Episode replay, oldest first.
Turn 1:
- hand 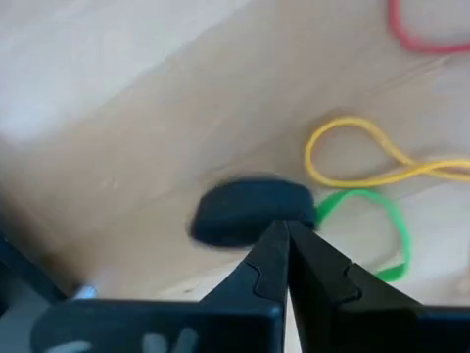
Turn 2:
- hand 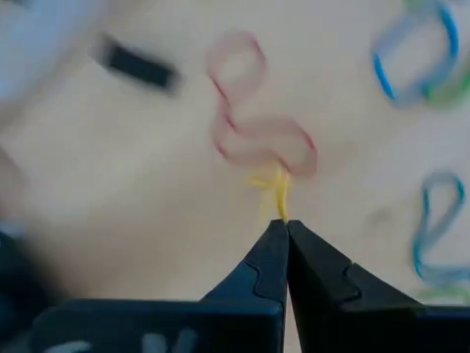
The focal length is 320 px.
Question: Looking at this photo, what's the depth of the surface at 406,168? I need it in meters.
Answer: 0.237m.

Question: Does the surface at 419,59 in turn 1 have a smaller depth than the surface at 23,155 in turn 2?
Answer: Yes.

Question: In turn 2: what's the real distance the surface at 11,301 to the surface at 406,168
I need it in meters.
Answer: 0.336m.

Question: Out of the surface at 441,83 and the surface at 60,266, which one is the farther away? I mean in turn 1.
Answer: The surface at 60,266.

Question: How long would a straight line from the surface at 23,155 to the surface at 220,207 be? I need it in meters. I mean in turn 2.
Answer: 0.181m.

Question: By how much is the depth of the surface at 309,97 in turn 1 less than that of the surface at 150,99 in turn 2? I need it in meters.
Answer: 0.142m.

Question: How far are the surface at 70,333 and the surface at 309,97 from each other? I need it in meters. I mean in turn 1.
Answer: 0.105m.

